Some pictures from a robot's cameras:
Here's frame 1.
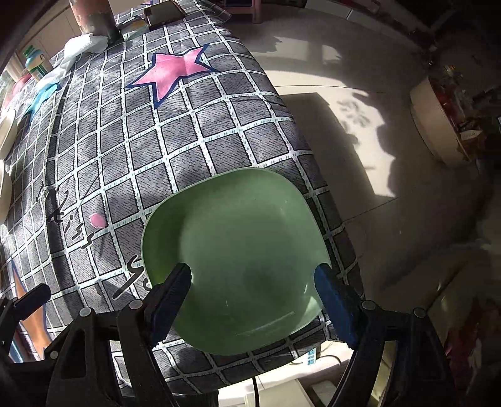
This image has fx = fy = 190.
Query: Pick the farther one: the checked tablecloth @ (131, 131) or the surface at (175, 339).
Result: The checked tablecloth @ (131, 131), I'd say.
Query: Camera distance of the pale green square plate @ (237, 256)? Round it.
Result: About 18 centimetres.
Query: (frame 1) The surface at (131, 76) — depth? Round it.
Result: 20 centimetres.
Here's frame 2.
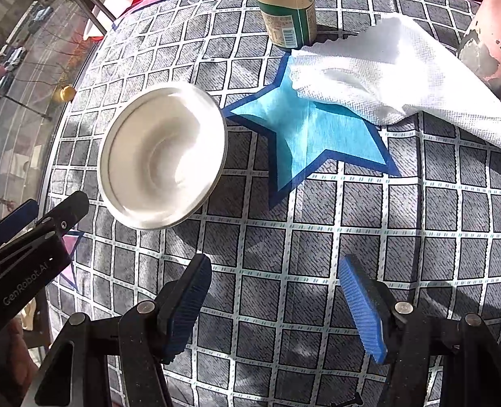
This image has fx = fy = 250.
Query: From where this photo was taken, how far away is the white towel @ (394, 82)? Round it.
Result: Looks like 18 centimetres.
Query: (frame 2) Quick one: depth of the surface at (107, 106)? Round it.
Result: Somewhere near 30 centimetres.
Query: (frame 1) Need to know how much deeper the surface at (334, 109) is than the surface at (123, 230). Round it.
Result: The surface at (334, 109) is farther by 73 centimetres.
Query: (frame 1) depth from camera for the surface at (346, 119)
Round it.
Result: Its depth is about 91 centimetres.
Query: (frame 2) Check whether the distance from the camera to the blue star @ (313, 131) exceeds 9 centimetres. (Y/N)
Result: Y.
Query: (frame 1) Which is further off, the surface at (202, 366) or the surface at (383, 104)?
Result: The surface at (383, 104) lies farther out.
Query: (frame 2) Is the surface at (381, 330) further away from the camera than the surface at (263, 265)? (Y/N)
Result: N.
